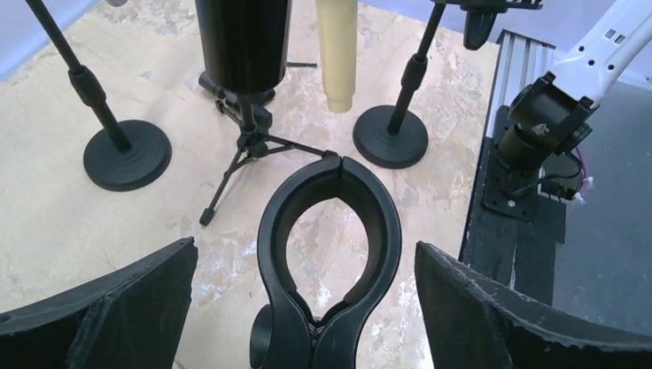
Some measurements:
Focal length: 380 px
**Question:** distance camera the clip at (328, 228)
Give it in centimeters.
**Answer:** 48.3

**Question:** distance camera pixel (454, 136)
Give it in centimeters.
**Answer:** 57.8

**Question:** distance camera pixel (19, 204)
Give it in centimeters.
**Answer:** 46.6

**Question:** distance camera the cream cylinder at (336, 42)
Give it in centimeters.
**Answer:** 31.3

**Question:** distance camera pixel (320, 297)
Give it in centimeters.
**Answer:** 43.6

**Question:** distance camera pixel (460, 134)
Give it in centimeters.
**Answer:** 58.2

